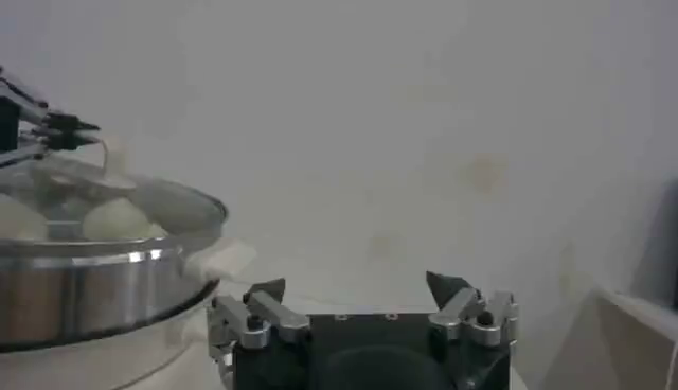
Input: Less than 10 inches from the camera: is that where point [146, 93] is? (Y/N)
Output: N
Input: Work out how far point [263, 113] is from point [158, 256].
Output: 18.5 inches
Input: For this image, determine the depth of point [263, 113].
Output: 27.1 inches
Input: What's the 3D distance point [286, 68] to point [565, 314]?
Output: 30.2 inches
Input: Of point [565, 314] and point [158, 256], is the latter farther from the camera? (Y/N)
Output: N
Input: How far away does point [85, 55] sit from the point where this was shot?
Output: 26.9 inches
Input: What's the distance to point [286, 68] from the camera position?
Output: 26.6 inches
